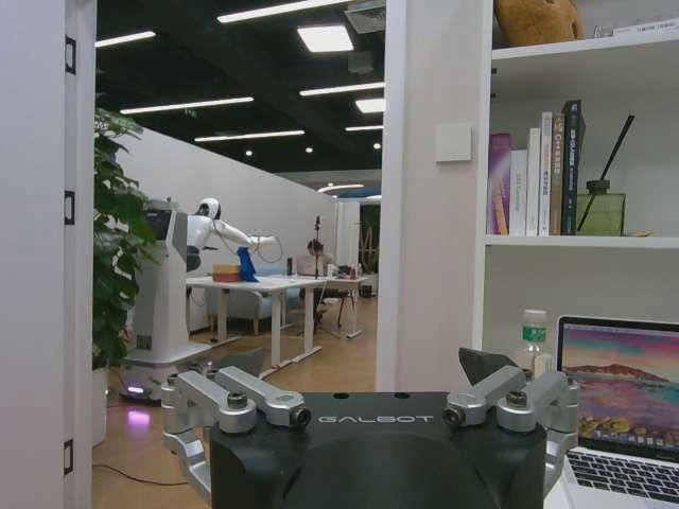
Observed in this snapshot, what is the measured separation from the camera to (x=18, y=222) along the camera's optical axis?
1.385 m

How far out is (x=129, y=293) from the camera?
2249 millimetres

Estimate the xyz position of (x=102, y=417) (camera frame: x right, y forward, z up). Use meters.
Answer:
(-1.249, 2.201, -0.834)

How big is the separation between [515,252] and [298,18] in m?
5.070

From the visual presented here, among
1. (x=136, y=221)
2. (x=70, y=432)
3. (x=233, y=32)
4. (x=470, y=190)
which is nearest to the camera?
(x=470, y=190)

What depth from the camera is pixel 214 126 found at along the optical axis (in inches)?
296.91

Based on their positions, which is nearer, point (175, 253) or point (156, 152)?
point (175, 253)

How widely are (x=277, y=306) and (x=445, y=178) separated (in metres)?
2.533

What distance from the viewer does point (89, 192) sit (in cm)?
157.3

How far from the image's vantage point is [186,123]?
7648 millimetres

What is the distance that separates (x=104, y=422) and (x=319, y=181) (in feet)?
16.638

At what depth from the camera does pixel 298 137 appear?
7129 millimetres

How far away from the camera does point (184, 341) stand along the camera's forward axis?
9.433 ft

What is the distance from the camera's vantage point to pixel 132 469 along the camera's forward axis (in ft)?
6.399

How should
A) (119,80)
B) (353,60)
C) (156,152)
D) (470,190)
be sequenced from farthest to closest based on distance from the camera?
(119,80)
(353,60)
(156,152)
(470,190)

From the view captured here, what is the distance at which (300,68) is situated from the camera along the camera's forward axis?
21.008 feet

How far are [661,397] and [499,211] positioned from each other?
15.94 inches

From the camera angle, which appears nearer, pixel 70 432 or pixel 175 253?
pixel 70 432

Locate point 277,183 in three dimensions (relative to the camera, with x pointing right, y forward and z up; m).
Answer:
(-0.906, 6.163, 1.115)

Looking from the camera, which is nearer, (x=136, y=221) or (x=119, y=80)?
(x=136, y=221)

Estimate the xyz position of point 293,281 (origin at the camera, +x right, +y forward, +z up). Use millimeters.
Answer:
(-438, 4019, -210)

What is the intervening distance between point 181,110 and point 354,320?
522.2 centimetres

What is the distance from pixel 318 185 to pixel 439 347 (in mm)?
5976
